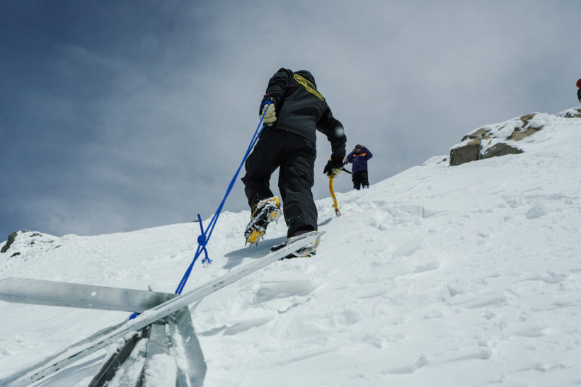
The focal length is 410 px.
Less than 1.4 meters between the lens and the black ski jacket seen at column 303, row 110?
(A) No
(B) Yes
A

1 meter — is the mountaineering boot seen at column 262, row 218 closer than that to the camera?
(A) No
(B) Yes
A

The black snow pants seen at column 289, row 175: more than 2 meters from the lens or not?
(A) No
(B) Yes
B

Can you tell how far the blue rope seen at column 217, row 213 is from the camera?
(A) 2.90 meters
(B) 1.57 meters
A

depth of point column 196, row 373
(A) 1.02 meters
(B) 3.45 meters
(C) 2.30 meters
(D) 1.53 meters
D

Has point column 291, row 208 got more than 2 meters of space between it and the camera?
(A) Yes
(B) No
A

